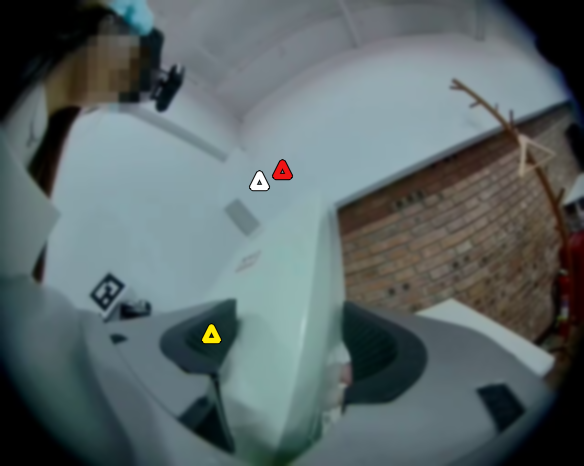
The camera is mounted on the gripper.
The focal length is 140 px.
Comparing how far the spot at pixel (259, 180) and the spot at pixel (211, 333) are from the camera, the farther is the spot at pixel (259, 180).
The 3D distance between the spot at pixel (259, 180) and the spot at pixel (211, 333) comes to 1.055 m.
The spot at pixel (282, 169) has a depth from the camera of 0.896 m.
